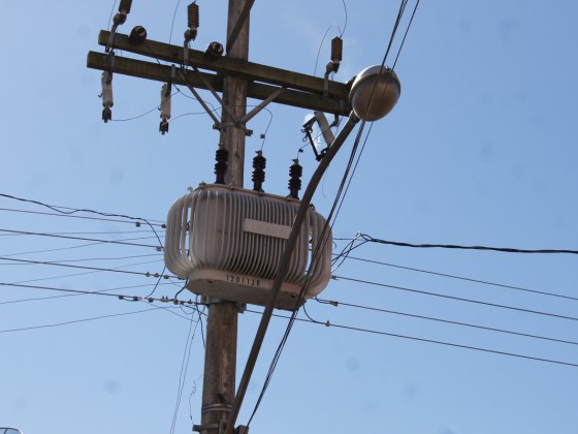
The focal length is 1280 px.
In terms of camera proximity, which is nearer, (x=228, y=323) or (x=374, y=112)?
(x=374, y=112)

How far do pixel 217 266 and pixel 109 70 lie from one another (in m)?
2.34

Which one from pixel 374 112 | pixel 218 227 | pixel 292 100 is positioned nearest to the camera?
pixel 374 112

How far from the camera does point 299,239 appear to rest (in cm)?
1013

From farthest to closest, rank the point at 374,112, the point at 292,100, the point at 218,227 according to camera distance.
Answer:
1. the point at 292,100
2. the point at 218,227
3. the point at 374,112

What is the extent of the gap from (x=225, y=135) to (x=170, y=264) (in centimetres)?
131

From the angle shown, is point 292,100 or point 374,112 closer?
point 374,112

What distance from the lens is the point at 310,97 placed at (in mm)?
11756

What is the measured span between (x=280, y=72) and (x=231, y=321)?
2439 mm

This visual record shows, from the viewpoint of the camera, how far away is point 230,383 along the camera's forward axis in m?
9.83

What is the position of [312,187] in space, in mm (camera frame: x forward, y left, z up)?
(7618, -138, 175)

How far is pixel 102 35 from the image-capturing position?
431 inches

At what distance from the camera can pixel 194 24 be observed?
11150 millimetres

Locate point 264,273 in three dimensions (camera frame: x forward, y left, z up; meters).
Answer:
(9.89, 0.19, -0.44)

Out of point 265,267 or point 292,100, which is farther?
point 292,100

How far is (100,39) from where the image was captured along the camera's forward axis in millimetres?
10951

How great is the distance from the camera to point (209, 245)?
9782 millimetres

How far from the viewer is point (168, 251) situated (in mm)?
9966

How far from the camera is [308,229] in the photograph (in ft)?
33.6

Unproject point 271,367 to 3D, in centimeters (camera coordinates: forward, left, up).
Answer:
(920, 12, -108)

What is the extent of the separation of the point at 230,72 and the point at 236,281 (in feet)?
7.01

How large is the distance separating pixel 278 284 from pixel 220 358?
2159 millimetres

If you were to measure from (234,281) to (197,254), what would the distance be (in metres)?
0.36
